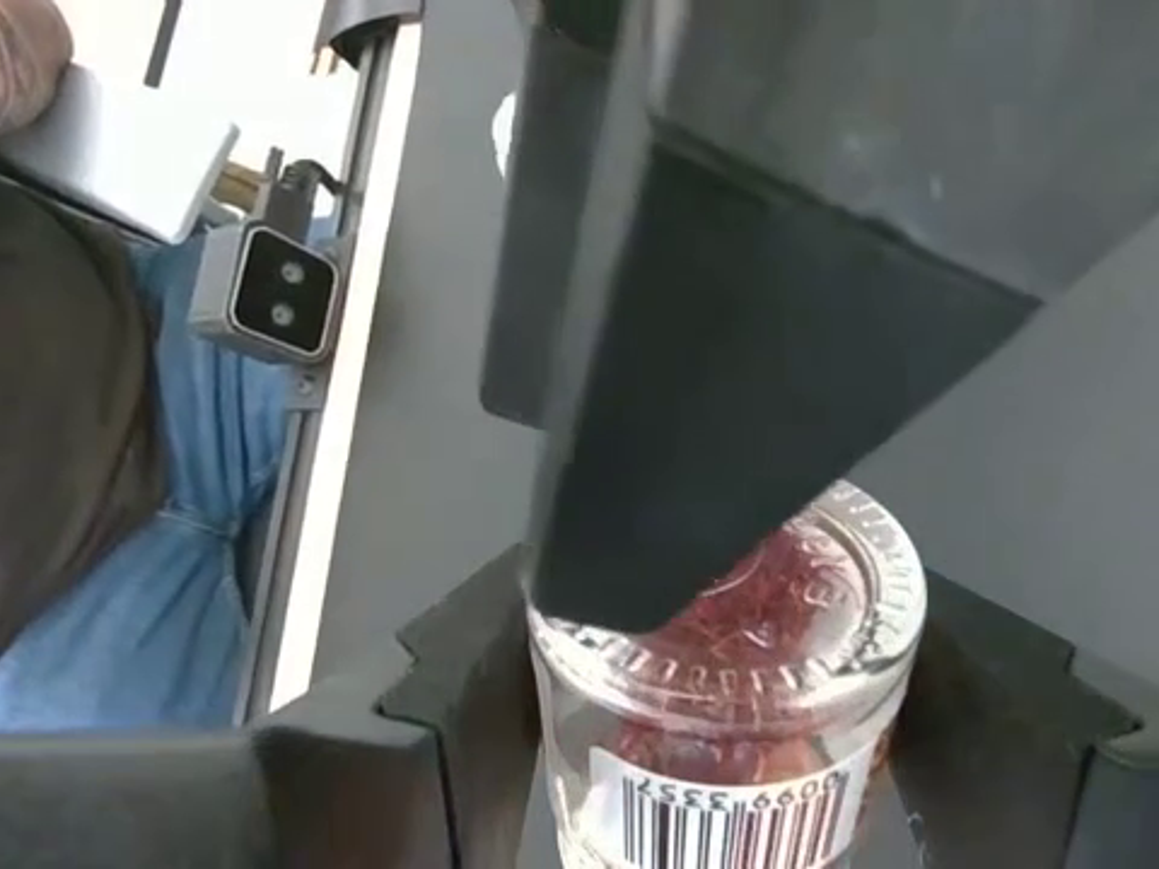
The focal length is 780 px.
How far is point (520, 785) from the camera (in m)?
0.082
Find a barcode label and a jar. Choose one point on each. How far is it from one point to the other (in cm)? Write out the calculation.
Barcode label: pixel (667, 824), depth: about 7.3 cm
Jar: pixel (720, 715), depth: about 6.6 cm
Offset across the image: about 1.4 cm
Depth offset = 7.3 - 6.6 = 0.7 cm
Straight-line distance = sqrt(offset across the image^2 + depth offset^2) = sqrt(1.4^2 + 0.7^2) = 1.6 cm
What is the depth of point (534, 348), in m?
0.110
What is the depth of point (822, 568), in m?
0.082
